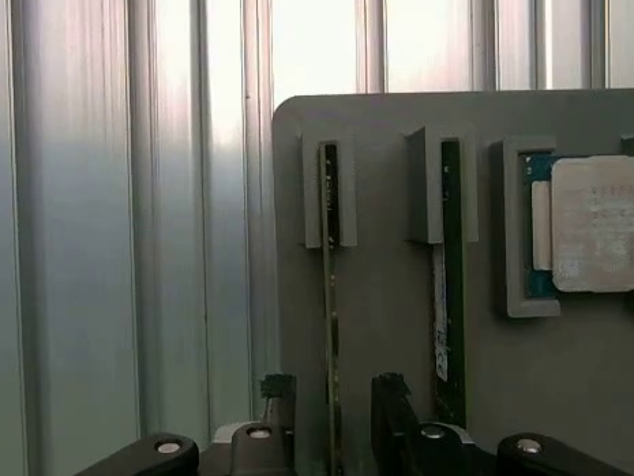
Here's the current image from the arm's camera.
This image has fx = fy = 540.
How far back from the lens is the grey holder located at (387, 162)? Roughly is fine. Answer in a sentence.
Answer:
From the viewpoint of this photo, the grey holder located at (387, 162) is 0.18 meters away.
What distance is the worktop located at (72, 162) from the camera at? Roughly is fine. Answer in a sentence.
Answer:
Seen from the camera, the worktop located at (72, 162) lies at a depth of 0.18 meters.
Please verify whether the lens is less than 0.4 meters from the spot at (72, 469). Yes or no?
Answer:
Yes.
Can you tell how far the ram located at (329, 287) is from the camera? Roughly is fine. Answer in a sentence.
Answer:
From where the picture was taken, the ram located at (329, 287) is about 0.16 meters away.
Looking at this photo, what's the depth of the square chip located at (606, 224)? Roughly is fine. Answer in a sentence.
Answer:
Looking through the camera, the square chip located at (606, 224) is about 0.17 meters away.
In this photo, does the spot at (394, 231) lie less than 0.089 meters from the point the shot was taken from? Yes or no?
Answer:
No.
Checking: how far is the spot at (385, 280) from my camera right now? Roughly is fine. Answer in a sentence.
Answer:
From the lens, the spot at (385, 280) is about 0.18 meters away.
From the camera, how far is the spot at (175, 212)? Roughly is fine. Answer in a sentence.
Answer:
The spot at (175, 212) has a depth from the camera of 0.19 meters.
